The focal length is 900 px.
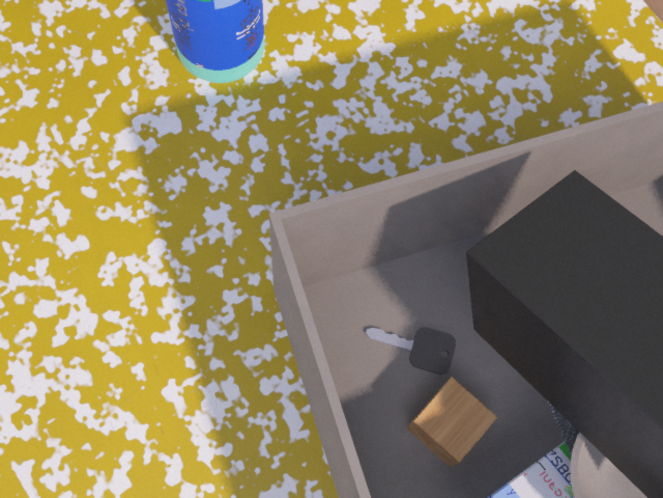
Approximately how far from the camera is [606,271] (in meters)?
0.351

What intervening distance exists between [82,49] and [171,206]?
0.116 meters

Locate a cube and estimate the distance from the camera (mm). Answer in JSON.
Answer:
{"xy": [452, 422], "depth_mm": 448}

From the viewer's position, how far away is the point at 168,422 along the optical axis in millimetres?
474

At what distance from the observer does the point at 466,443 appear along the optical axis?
0.445m

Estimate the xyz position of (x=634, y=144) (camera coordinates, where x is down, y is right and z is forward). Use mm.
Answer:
(-51, 150, 445)

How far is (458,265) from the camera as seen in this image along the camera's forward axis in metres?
0.505

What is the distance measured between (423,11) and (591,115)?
0.121 metres

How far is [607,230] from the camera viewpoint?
0.361 metres

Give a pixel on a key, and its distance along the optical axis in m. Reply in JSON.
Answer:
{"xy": [422, 348], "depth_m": 0.486}

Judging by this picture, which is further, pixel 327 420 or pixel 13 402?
pixel 13 402

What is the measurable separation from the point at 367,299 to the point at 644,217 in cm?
16.9

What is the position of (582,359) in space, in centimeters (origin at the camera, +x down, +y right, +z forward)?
(4.1, 9.3, 33.5)

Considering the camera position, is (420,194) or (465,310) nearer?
(420,194)

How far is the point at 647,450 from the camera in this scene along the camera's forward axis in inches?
13.19

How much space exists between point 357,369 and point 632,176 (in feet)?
0.610

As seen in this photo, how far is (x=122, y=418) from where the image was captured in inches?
18.64

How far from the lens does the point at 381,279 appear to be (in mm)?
501
